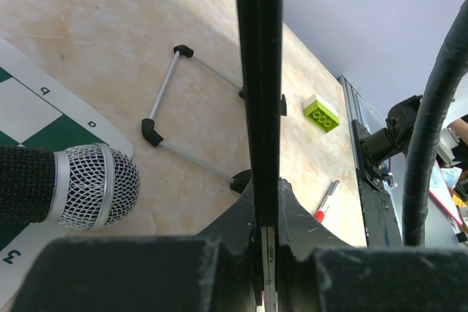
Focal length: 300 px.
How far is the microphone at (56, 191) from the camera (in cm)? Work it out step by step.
Actual size ~ 3.6 cm
Opposite edges: (56, 152), (56, 221)
Size in pixels = 221 - 152 = 69 px
Depth = focal length * actual size / size in pixels = 300 * 3.6 / 69 = 15.7 cm
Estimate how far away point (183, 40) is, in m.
0.37
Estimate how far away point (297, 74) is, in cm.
61.7
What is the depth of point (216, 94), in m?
0.37
